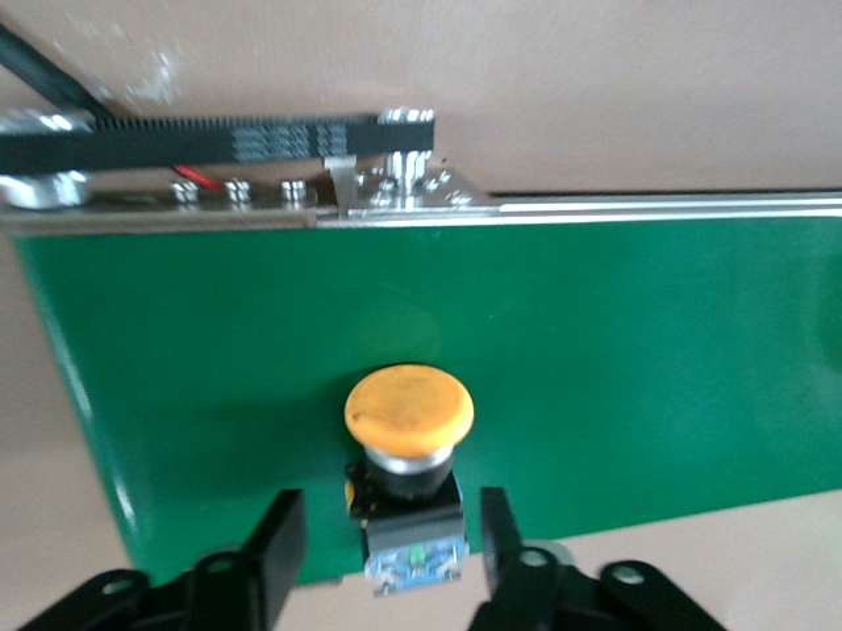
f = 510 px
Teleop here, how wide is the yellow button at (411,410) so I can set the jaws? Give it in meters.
0.041 m
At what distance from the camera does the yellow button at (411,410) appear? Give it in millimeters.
159 mm
